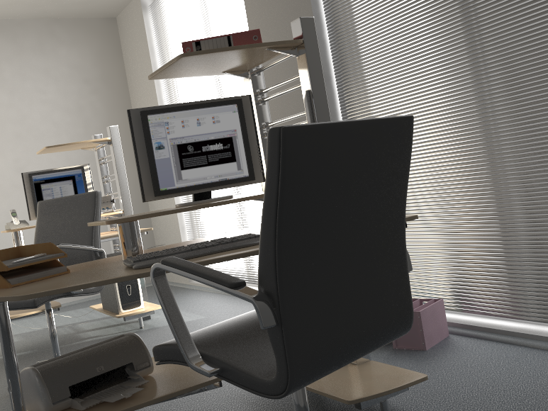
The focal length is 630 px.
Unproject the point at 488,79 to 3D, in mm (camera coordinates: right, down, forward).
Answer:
(993, -587, 2904)

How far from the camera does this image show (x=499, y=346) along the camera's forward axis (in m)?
2.92

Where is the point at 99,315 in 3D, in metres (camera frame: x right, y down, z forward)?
(-1.54, 0.98, 5.59)

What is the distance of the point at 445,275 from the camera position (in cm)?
336

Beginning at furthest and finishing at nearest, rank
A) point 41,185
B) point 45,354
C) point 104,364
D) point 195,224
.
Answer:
point 195,224 > point 41,185 > point 45,354 > point 104,364

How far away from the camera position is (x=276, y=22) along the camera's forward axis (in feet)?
13.8

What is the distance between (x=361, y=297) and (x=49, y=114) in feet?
18.7

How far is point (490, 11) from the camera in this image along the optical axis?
284 centimetres

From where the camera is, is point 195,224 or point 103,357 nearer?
point 103,357

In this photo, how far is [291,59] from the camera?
4.14 m

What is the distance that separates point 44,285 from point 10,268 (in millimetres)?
191

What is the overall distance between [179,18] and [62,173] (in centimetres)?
180

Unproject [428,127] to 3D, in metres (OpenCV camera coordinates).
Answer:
(0.81, -0.41, 3.29)

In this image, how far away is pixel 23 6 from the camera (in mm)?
6039

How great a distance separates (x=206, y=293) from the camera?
5.84 m

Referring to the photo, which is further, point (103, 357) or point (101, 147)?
point (101, 147)

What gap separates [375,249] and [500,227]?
1628 mm

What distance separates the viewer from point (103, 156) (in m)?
5.36

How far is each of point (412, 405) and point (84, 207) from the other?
90.1 inches

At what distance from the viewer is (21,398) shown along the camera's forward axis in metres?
2.06

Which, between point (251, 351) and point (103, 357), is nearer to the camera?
point (251, 351)

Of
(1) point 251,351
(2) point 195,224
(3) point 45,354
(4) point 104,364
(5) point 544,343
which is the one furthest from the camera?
(2) point 195,224

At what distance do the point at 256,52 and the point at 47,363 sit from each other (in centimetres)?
142
